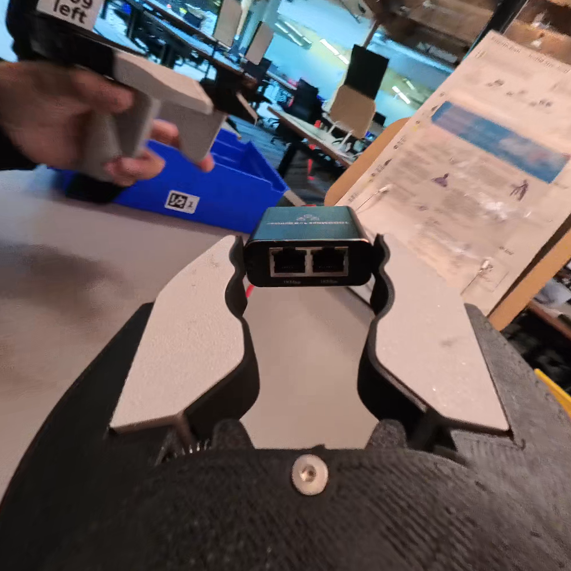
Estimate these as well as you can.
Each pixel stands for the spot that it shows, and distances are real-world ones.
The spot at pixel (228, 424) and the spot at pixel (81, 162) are 27.2 cm apart.
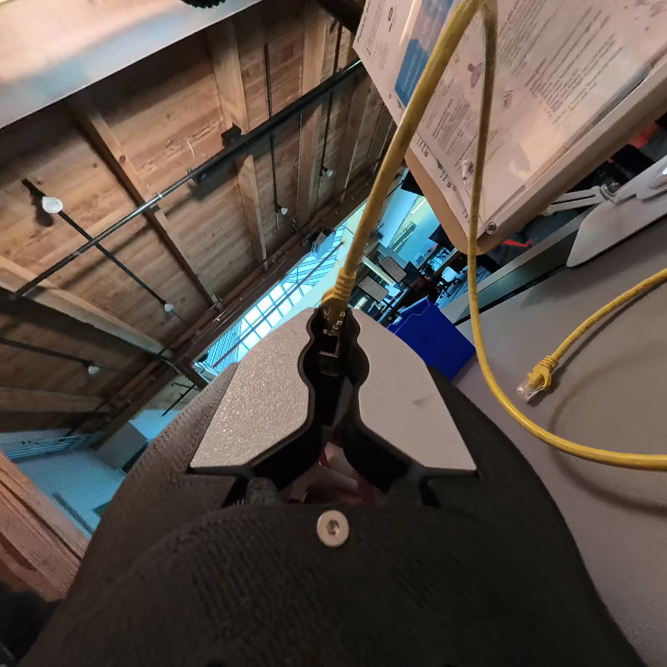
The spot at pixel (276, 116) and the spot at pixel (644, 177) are 356.6 cm apart.
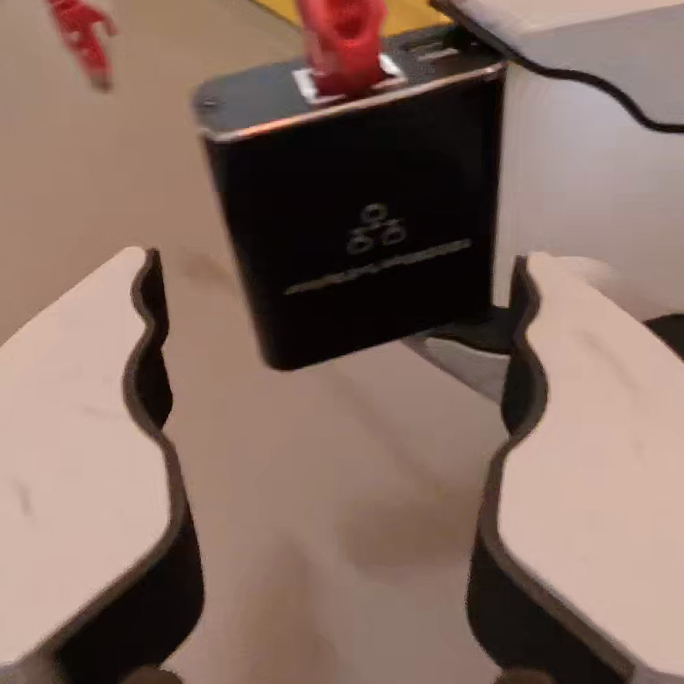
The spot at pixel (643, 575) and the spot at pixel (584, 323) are 4.3 cm apart.
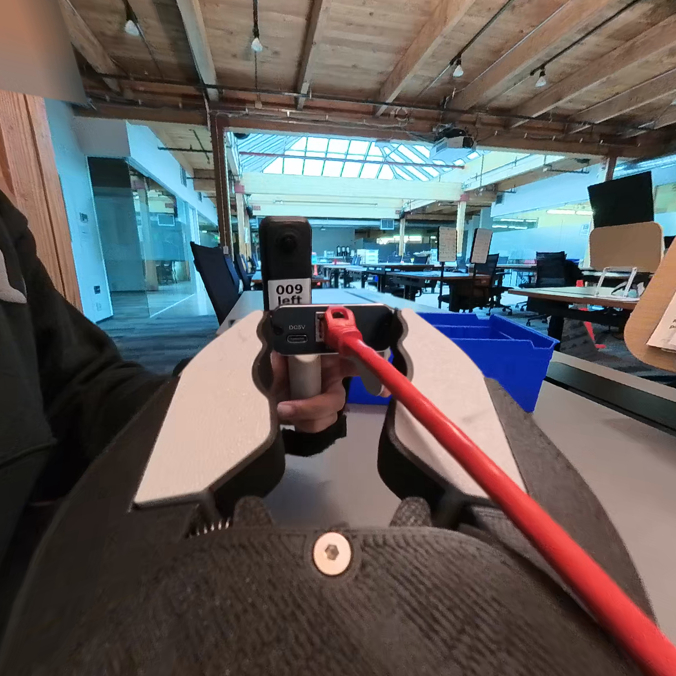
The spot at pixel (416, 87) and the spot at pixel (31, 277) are 588.8 cm apart.
